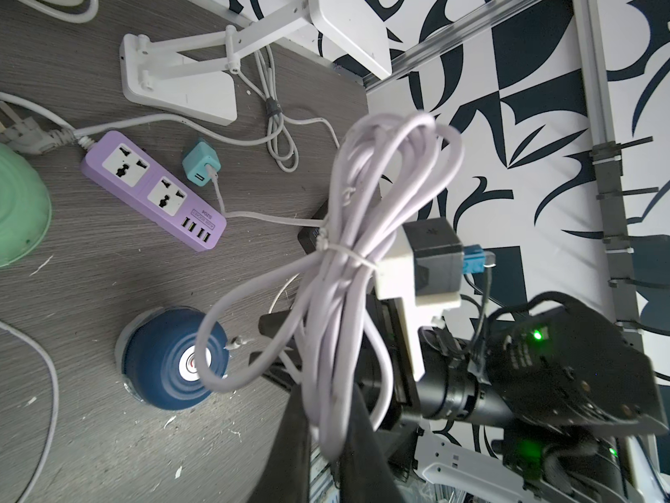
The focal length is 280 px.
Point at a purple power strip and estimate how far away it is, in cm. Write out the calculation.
Location: (117, 164)
Edge pixels: (141, 213), (169, 173)
Size in pixels = √((169 - 141)² + (213 - 173)²) = 49 px
Physical size ≈ 5.4 cm
Distance = focal length · physical size / size in pixels = 280 · 5.4 / 49 = 30.9 cm
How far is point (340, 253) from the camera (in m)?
0.083
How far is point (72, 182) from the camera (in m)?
0.296
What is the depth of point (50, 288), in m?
0.277
